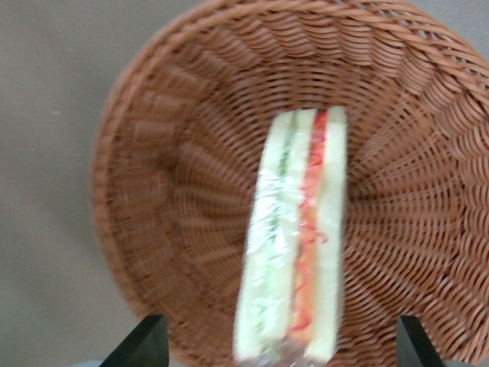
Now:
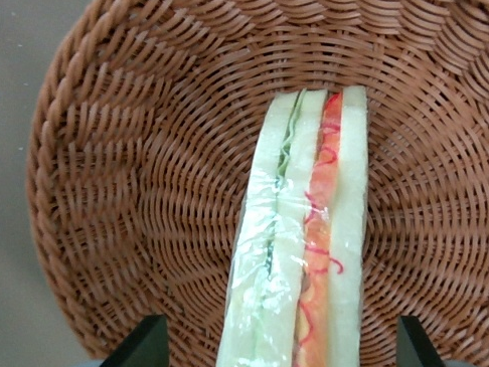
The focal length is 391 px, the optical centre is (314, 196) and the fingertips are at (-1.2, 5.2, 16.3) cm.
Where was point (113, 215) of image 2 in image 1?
[152, 207]
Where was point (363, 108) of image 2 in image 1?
[343, 123]
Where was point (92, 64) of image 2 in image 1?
[140, 93]
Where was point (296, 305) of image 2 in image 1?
[294, 263]
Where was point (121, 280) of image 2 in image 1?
[157, 258]
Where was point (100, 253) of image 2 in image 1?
[141, 237]
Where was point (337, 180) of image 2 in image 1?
[322, 177]
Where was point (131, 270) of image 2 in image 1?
[164, 251]
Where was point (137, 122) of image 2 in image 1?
[170, 133]
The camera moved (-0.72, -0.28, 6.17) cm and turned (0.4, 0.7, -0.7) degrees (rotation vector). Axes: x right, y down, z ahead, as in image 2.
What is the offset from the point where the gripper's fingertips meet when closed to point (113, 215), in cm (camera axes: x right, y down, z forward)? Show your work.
Match in image 1: (152, 207)
Lens distortion: small
Corrected for the turn = (152, 207) rotated by (-0.4, -0.7, 0.7) degrees = (146, 208)
Disparity in x = 146 − 113 = 33 px
Pixels from centre = 146 − 314 = -168 px
Depth = (focal length × move right − pixels from centre × move ahead) ÷ disparity = (391 × (-0.72) − (-168) × 6.17) ÷ 33 = (-281.52 − (-1036.56)) ÷ 33 = 755.04 ÷ 33 = 22.9 cm
Right of the camera = (x − centre x) × depth ÷ focal length = (113 − 314) × 22.9 ÷ 391 = -11.8 cm
Down from the camera = (y − centre y) × depth ÷ focal length = (215 − 196) × 22.9 ÷ 391 = 1.1 cm
Offset = (right, down, depth) − fingertips = (-11.8, 1.1, 22.9) − (-1.2, 5.2, 16.3) = (-10.6, -4.1, 6.6) cm
Is that point where the fingertips would close? no
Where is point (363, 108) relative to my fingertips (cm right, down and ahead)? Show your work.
Match in image 1: (343, 123)
Lens distortion: small
Corrected for the turn = (343, 123) rotated by (-0.4, -0.7, 0.7) degrees = (339, 126)
Disparity in x = 339 − 363 = -24 px
Pixels from centre = 339 − 314 = 25 px
Depth = (focal length × move right − pixels from centre × move ahead) ÷ disparity = (391 × (-0.72) − 25 × 6.17) ÷ (-24) = (-281.52 − 154.25) ÷ (-24) = -435.77 ÷ (-24) = 18.2 cm
Right of the camera = (x − centre x) × depth ÷ focal length = (363 − 314) × 18.2 ÷ 391 = 2.3 cm
Down from the camera = (y − centre y) × depth ÷ focal length = (108 − 196) × 18.2 ÷ 391 = -4.1 cm
Offset = (right, down, depth) − fingertips = (2.3, -4.1, 18.2) − (-1.2, 5.2, 16.3) = (3.5, -9.3, 1.9) cm
Is that point where the fingertips would close? no
